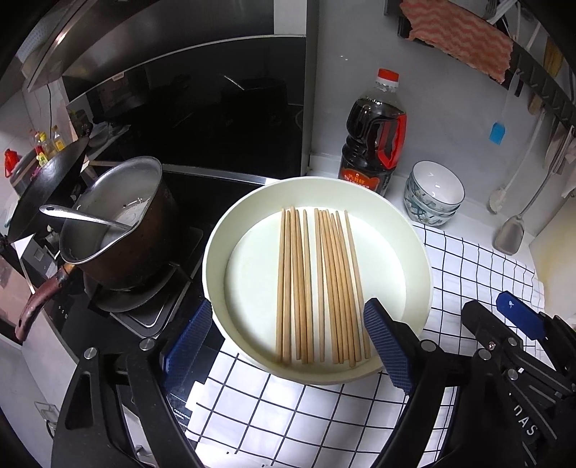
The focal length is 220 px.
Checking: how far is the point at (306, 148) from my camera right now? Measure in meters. 0.414 m.
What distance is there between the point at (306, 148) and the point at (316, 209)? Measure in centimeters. 13.7 cm.
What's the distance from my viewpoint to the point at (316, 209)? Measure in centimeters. 37.1 cm.
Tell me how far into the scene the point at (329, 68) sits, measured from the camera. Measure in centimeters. 30.6 cm.
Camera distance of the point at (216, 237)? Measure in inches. 11.0 in.
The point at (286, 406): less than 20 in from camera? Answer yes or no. Yes.
